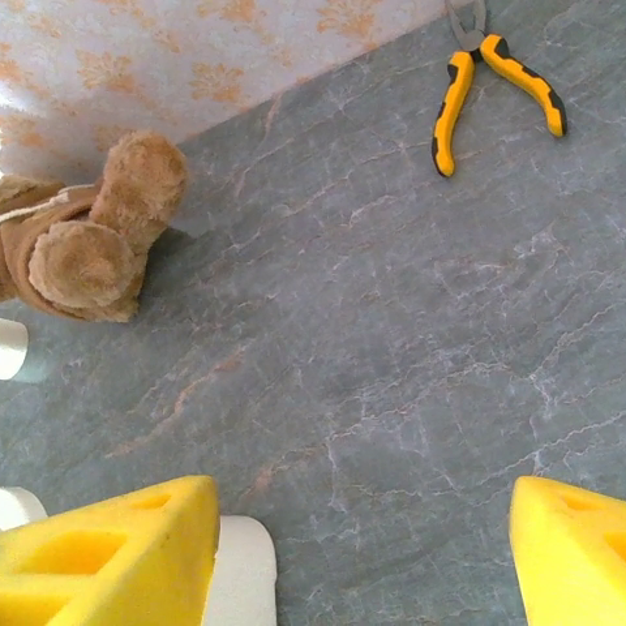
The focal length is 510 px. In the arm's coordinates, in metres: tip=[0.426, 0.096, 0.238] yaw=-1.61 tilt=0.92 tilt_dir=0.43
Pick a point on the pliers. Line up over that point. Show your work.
Pliers: at (481, 46)
Where the gripper would land: (573, 490)
Offset right in the image ~ -0.018 m
Offset up in the image ~ 0.294 m
Image right, in the arm's axes = (cos(yaw), sin(yaw)) = (cos(-1.61), sin(-1.61)) = (-0.039, -0.999)
Image up, in the arm's axes = (-sin(yaw), cos(yaw)) = (0.999, -0.039)
Move = offset right * image right + offset up * image up = -0.018 * (-0.039, -0.999) + 0.294 * (0.999, -0.039) = (0.294, 0.007) m
Target = tip + move = (0.426, 0.096) + (0.294, 0.007) = (0.720, 0.103) m
Distance to move = sqrt(0.294**2 + 0.007**2) = 0.294 m
Lined up before the move (within 0.02 m)? 0.294 >= 0.02, so no
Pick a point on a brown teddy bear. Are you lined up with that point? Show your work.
Brown teddy bear: at (64, 248)
Where the gripper would land: (573, 490)
Offset right in the image ~ -0.292 m
Offset up in the image ~ 0.160 m
Image right, in the arm's axes = (cos(yaw), sin(yaw)) = (cos(-1.61), sin(-1.61)) = (-0.039, -0.999)
Image up, in the arm's axes = (-sin(yaw), cos(yaw)) = (0.999, -0.039)
Move = offset right * image right + offset up * image up = -0.292 * (-0.039, -0.999) + 0.160 * (0.999, -0.039) = (0.171, 0.285) m
Target = tip + move = (0.426, 0.096) + (0.171, 0.285) = (0.597, 0.381) m
Distance to move = sqrt(0.171**2 + 0.285**2) = 0.332 m
Lined up (within 0.02 m)? 0.332 >= 0.02, so no
